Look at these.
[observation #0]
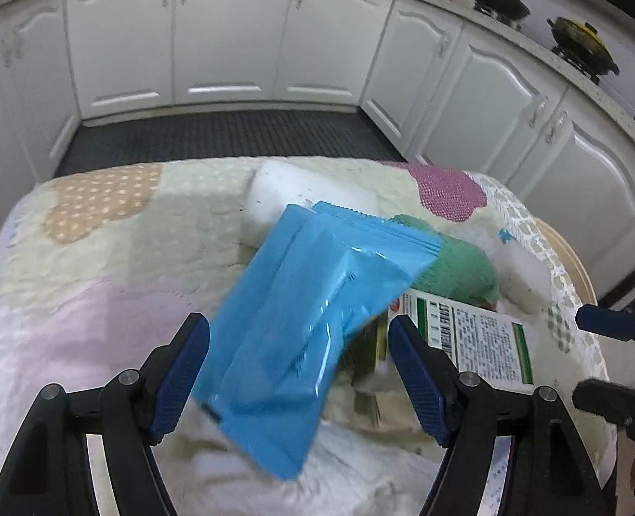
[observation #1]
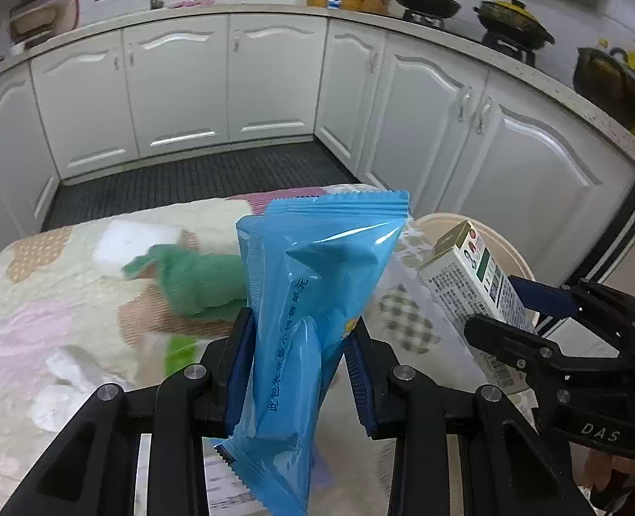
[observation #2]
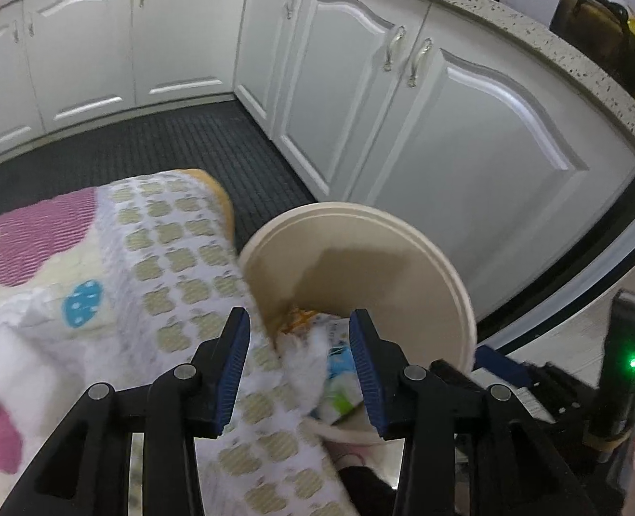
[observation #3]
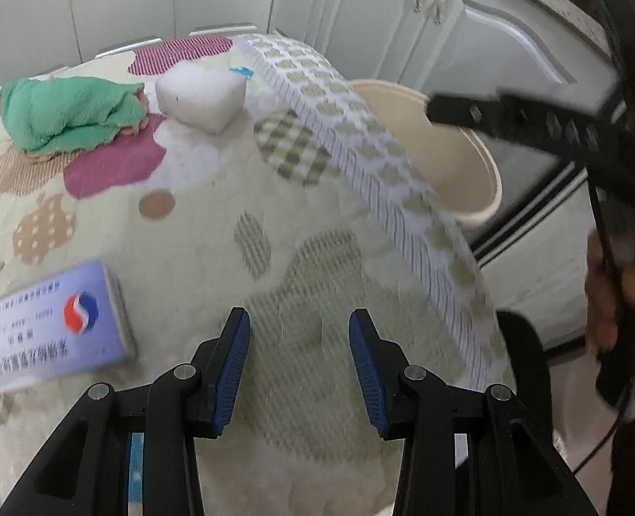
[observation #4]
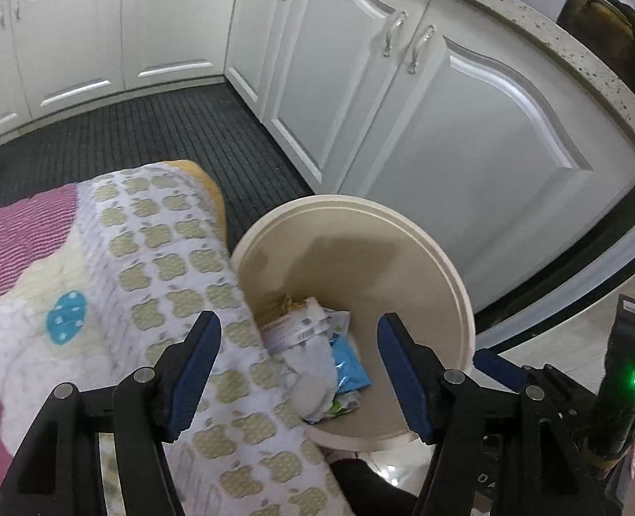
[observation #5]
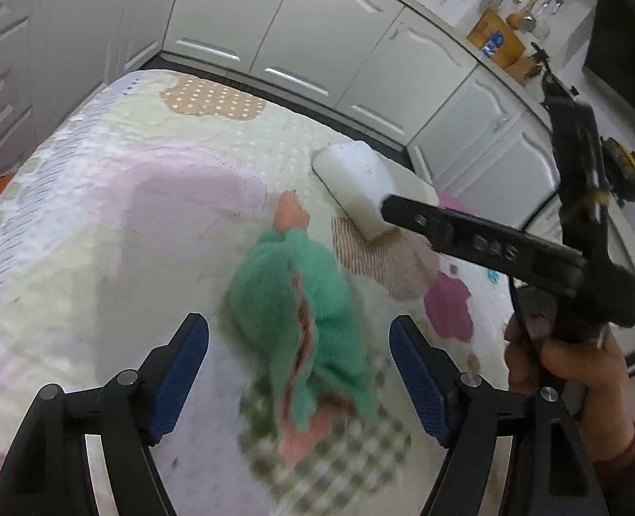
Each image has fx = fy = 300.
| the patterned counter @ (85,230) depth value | 139 mm |
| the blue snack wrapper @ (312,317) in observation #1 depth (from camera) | 94 mm |
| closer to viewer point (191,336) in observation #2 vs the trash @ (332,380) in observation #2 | Point (191,336) in observation #2 |
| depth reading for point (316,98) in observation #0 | 1296 mm |
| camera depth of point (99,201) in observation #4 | 167 mm |
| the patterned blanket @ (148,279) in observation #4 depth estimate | 154 mm |
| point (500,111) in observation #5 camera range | 935 mm |
